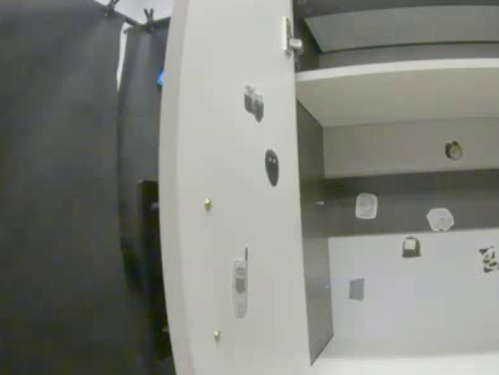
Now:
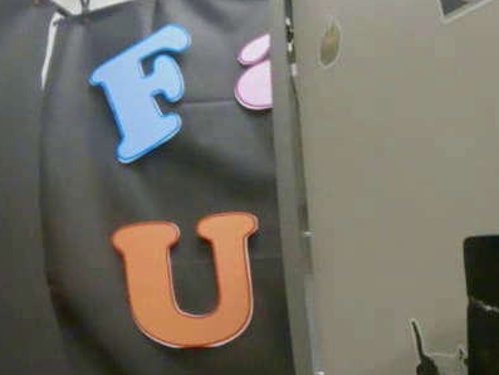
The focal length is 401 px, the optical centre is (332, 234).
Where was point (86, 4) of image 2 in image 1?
[150, 15]
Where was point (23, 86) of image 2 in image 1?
[101, 87]
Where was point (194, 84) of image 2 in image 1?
hidden
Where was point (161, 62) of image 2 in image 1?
hidden
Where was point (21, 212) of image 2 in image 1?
[101, 189]
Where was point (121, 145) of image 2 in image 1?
hidden
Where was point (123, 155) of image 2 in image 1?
hidden
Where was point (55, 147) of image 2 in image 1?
[131, 137]
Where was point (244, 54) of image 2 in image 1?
hidden
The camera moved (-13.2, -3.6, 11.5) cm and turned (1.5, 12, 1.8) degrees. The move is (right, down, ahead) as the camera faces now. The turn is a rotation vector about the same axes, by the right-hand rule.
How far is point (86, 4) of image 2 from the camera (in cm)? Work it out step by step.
Same point in image 1: (150, 15)
Lens distortion: too large to triangulate
Estimated depth ≈ 76.0 cm
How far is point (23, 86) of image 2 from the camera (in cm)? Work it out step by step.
Same point in image 1: (101, 87)
Lens distortion: too large to triangulate
Estimated depth ≈ 63.9 cm
